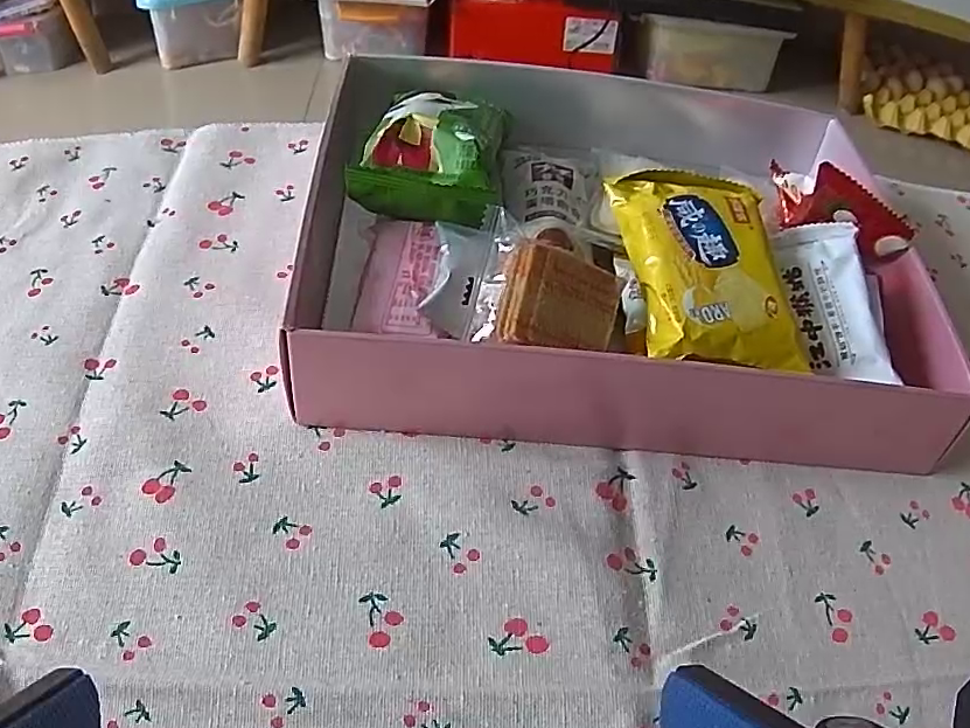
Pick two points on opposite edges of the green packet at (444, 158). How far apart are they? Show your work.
Physical size: about 4.9 cm
Edge pixels: (363, 149), (496, 165)
Size in the image = sqrt((496 - 363)^2 + (165 - 149)^2) = 134 px
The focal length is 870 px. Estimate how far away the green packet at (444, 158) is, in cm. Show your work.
Distance = focal length * physical size / size in the image = 870 * 4.9 / 134 = 31.8 cm
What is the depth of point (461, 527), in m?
0.271
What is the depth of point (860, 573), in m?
0.262
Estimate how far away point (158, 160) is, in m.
0.402
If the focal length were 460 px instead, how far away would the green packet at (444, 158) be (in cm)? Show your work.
Distance = focal length * physical size / size in the image = 460 * 4.9 / 134 = 16.8 cm
